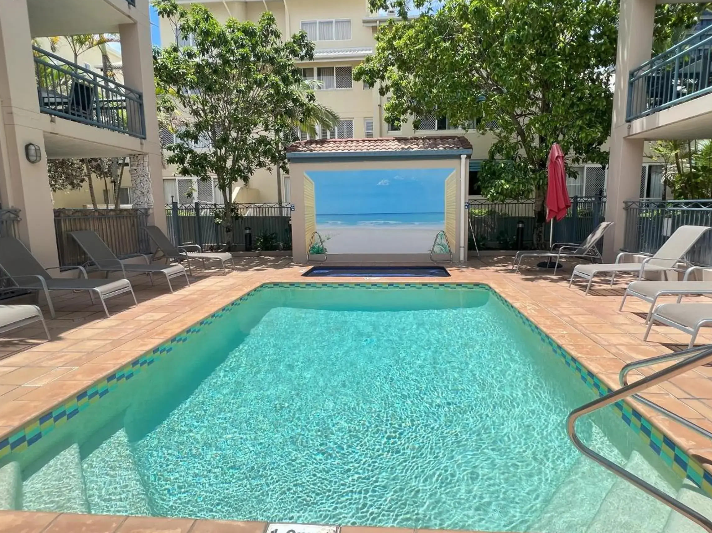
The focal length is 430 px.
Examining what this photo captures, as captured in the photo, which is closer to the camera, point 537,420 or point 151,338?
point 537,420

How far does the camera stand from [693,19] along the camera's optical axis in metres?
10.7

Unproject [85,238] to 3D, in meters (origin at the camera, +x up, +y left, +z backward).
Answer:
(0.53, 4.98, -8.02)

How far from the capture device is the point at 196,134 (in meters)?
12.6

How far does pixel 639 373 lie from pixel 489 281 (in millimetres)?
4749

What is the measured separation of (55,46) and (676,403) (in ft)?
65.7

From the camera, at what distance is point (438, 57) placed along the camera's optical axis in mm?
10502

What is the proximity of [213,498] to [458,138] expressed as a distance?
35.0 ft

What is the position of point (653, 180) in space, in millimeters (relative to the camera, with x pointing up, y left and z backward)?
(3687, -12667, -17561)

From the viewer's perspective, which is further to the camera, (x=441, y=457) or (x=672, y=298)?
(x=672, y=298)

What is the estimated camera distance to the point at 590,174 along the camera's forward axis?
18.0 metres

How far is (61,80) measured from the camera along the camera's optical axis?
843cm

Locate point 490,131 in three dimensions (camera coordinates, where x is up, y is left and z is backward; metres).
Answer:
(4.44, -4.44, -13.71)

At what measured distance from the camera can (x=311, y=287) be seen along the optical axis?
341 inches

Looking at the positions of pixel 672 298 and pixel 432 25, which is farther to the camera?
pixel 432 25

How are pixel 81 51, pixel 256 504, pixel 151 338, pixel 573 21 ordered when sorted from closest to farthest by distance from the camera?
pixel 256 504 < pixel 151 338 < pixel 573 21 < pixel 81 51

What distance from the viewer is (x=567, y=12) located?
9.22 meters

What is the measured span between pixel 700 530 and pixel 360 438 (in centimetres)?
237

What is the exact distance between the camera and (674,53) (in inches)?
293

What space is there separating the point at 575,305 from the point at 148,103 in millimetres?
10188

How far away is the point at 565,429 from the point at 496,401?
2.57ft

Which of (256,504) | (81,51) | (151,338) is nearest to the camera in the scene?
(256,504)

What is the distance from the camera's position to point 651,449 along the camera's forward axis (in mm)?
3055
